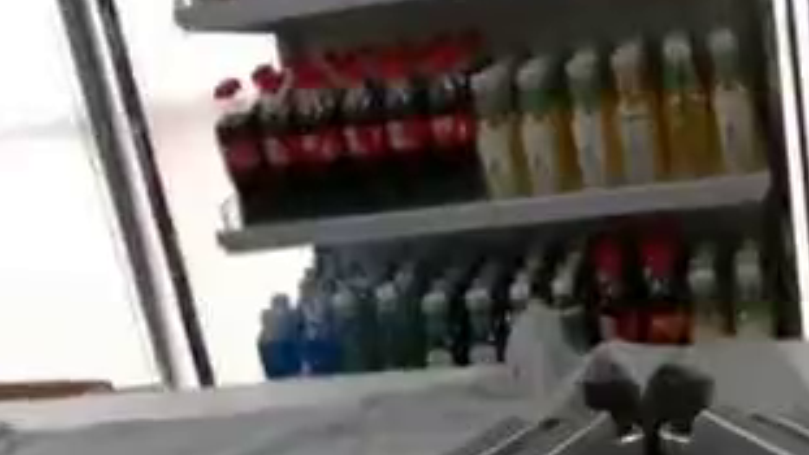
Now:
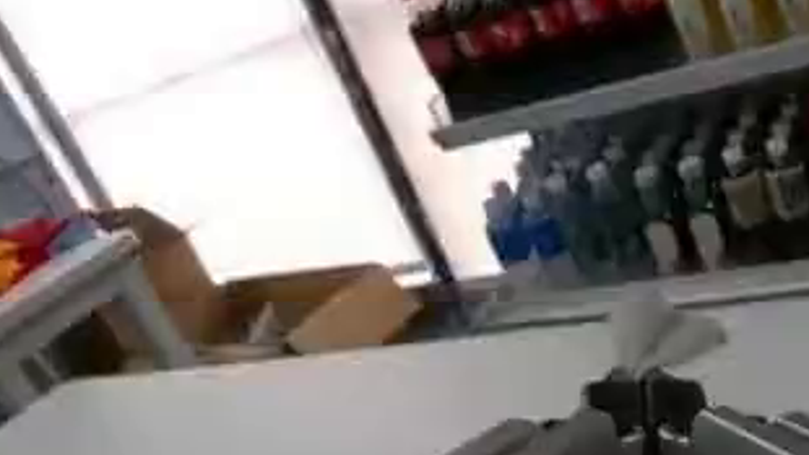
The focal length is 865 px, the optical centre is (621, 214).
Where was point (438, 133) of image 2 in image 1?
[225, 236]
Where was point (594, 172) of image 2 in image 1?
[383, 293]
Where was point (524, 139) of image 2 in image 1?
[308, 257]
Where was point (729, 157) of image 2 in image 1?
[515, 292]
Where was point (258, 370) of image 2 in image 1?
[40, 409]
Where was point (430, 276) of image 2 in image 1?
hidden
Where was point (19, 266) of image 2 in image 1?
out of view
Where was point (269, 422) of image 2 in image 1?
[59, 450]
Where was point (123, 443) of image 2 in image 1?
out of view
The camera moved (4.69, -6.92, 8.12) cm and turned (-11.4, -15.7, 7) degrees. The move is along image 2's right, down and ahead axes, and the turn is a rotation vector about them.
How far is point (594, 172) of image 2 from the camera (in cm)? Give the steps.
Match in image 1: (383, 293)
Lens distortion: small
Without the rotation = (383, 293) rotated by (11.4, 15.7, -7) degrees = (627, 133)
Disparity in y = 133 − 172 = -39 px
Pixels from centre = 133 − 214 = -81 px
Depth = (focal length × move down − pixels from centre × move ahead) ÷ disparity = (865 × (-6.92) − (-81) × 8.12) ÷ (-39) = (-5985.8 − (-657.72)) ÷ (-39) = -5328.08 ÷ (-39) = 136.6 cm
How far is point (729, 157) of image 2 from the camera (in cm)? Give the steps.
Match in image 1: (515, 292)
Lens distortion: small
Without the rotation = (515, 292) rotated by (11.4, 15.7, -7) degrees = (754, 116)
Disparity in y = 116 − 157 = -41 px
Pixels from centre = 116 − 214 = -98 px
Depth = (focal length × move down − pixels from centre × move ahead) ÷ disparity = (865 × (-6.92) − (-98) × 8.12) ÷ (-41) = (-5985.8 − (-795.76)) ÷ (-41) = -5190.04 ÷ (-41) = 126.6 cm
